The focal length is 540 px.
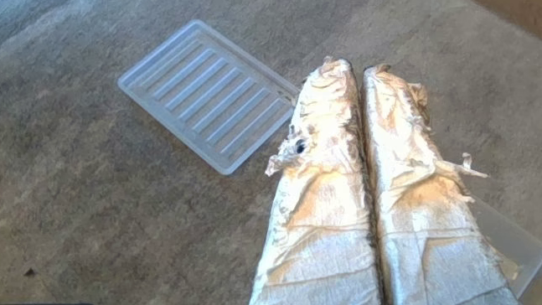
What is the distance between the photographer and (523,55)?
84.7 cm

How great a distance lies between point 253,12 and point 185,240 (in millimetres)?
431

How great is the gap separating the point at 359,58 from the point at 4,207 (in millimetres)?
584

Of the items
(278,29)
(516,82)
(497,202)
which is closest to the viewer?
(497,202)

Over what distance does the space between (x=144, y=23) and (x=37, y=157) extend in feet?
0.98

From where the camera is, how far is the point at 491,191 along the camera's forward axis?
0.74 m

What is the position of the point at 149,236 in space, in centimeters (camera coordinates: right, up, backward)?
(-17.0, -11.7, -77.8)

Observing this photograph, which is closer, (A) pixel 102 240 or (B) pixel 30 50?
(A) pixel 102 240

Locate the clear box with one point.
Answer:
[519, 250]

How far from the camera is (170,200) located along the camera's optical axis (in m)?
0.80

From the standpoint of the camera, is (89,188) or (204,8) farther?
(204,8)

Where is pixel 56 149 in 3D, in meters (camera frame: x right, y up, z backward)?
(-0.335, 0.006, -0.868)

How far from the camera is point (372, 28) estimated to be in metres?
0.91

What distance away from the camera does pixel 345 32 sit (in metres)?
0.91

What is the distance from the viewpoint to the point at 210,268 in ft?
2.44

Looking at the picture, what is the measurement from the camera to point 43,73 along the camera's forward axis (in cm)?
94.8

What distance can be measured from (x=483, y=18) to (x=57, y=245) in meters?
0.77

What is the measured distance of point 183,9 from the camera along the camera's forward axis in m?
0.98
